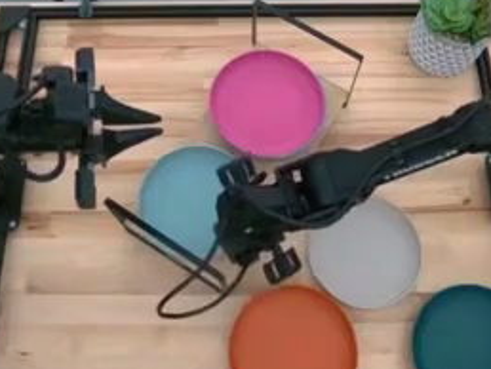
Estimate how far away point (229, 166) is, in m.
0.86
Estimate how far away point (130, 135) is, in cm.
68.8
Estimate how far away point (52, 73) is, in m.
0.64
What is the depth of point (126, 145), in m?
0.70
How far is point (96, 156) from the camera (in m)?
0.67
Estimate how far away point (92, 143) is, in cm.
66.7
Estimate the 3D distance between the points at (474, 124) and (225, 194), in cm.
30.5
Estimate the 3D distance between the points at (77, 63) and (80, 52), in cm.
1.4
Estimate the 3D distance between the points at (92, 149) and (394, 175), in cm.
34.7
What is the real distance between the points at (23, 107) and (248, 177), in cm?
33.6
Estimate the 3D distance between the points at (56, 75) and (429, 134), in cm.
41.5
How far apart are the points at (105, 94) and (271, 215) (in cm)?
24.6
